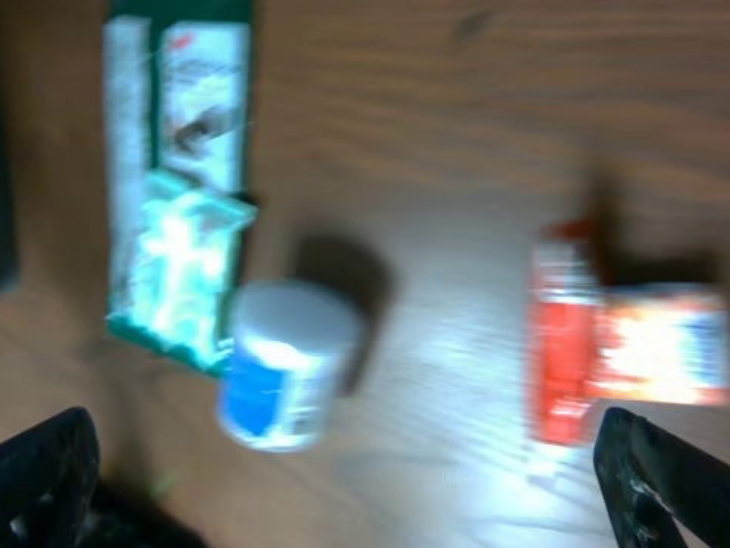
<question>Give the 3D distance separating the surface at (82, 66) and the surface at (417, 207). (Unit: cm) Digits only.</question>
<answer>31</answer>
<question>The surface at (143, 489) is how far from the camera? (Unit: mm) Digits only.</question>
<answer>505</answer>
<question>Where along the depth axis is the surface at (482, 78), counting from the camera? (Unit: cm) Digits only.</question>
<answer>26</answer>
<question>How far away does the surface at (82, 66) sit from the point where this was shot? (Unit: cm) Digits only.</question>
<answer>39</answer>
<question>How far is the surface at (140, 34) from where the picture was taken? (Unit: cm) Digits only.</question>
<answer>34</answer>
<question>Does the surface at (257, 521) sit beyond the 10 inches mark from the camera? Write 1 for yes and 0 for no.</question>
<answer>1</answer>
